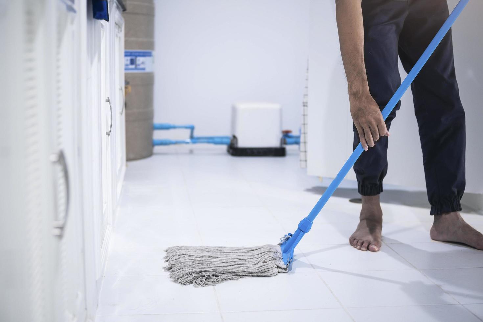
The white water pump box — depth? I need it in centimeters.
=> 428 centimetres
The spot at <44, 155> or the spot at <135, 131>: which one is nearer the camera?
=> The spot at <44, 155>
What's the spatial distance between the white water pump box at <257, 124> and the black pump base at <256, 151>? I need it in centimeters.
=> 15 centimetres
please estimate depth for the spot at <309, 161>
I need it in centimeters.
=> 340 centimetres
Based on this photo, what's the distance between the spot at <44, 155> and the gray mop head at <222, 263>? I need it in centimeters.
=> 79 centimetres
